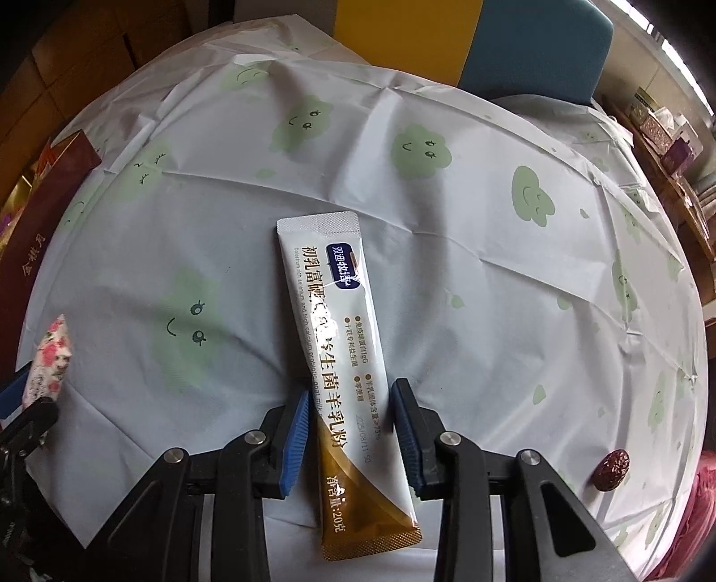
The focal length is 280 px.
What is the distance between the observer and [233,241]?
0.140 m

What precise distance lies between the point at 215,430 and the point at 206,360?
0.034m

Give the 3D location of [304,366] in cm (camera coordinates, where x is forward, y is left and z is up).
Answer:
(12.3, 2.2, -2.5)

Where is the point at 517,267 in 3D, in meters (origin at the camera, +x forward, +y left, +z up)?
(0.148, -0.103, 0.028)

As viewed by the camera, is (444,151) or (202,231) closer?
(202,231)

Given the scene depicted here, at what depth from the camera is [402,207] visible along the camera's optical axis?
154 mm

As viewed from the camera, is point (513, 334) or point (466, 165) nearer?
point (513, 334)

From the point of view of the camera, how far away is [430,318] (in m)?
0.134

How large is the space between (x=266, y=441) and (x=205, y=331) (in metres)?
0.074

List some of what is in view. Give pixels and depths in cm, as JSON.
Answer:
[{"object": "counter", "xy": [492, 268], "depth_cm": 14.6}, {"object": "glossy milk-powder sachet", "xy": [339, 358], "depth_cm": 11.6}]

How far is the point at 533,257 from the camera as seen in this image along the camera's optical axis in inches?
5.97

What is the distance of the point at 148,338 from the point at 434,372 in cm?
15.1

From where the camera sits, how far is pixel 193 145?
16.4 centimetres

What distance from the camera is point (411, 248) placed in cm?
14.5

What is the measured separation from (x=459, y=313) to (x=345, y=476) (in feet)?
0.315

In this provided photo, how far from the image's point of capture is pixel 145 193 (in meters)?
0.148

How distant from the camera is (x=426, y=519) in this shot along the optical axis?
0.103m

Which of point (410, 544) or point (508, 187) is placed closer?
point (410, 544)
